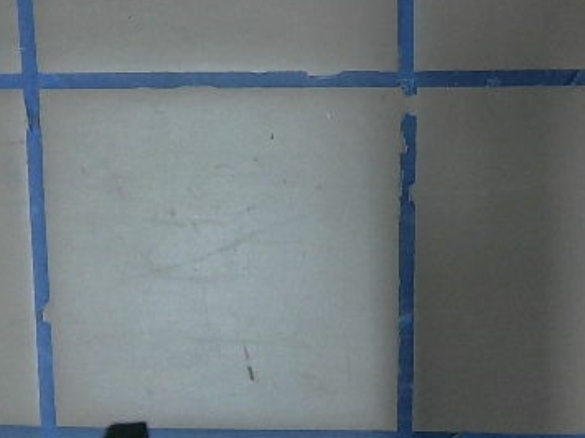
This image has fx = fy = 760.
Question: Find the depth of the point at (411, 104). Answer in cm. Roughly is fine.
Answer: About 47 centimeters from the camera.

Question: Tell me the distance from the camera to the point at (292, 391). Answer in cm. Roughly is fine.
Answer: The camera is 51 centimeters from the point at (292, 391).

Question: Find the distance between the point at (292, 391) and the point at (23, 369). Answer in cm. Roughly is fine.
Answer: Around 18 centimeters.

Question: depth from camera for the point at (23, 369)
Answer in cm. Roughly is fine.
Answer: 52 centimeters, roughly.

